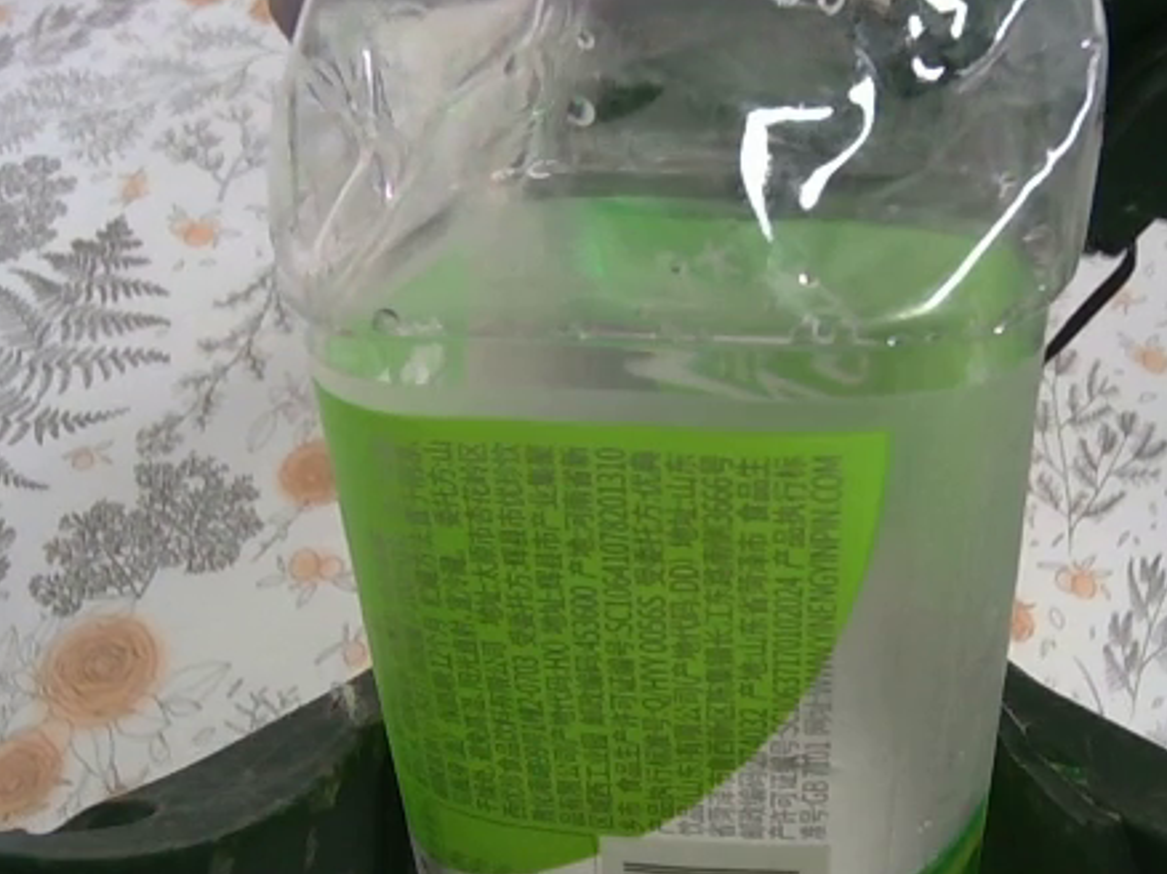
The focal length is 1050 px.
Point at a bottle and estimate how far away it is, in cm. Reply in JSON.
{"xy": [683, 177], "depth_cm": 6.6}
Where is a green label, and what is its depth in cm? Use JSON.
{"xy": [606, 606], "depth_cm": 6.9}
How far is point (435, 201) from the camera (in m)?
0.067
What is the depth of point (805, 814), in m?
0.074
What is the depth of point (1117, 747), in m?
0.091
